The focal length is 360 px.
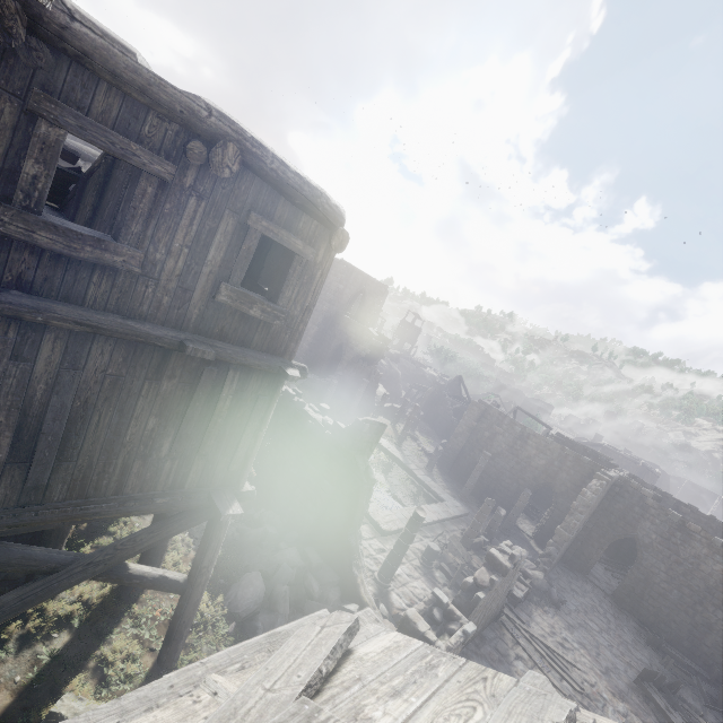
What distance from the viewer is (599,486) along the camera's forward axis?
20750mm

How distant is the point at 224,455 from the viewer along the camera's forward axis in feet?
22.1

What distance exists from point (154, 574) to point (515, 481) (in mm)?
26168

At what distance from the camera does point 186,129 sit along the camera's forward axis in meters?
4.40

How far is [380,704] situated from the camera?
8.83 ft

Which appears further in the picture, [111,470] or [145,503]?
[145,503]

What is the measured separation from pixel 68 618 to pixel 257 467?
29.9ft

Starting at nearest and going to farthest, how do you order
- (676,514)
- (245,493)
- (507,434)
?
(245,493) < (676,514) < (507,434)

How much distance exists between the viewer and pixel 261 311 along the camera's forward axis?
234 inches

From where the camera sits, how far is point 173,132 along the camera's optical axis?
171 inches

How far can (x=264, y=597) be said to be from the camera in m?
10.4

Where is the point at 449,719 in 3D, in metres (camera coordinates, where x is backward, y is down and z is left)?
(-2.58, 2.55, -0.62)

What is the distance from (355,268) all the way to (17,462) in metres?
31.5

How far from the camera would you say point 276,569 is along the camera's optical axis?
11.3 meters

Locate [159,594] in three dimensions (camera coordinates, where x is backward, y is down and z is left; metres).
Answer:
(-8.99, 5.80, 5.02)

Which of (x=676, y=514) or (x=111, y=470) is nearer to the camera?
(x=111, y=470)

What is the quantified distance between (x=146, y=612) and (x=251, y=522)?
511cm

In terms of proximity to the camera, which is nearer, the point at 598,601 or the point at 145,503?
the point at 145,503

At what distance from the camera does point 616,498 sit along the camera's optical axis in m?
23.2

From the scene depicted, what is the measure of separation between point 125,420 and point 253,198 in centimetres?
371

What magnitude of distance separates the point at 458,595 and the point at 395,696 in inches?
388

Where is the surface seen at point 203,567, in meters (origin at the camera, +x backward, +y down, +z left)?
(-7.36, 4.20, 3.21)

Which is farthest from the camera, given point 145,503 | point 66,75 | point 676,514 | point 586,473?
point 586,473
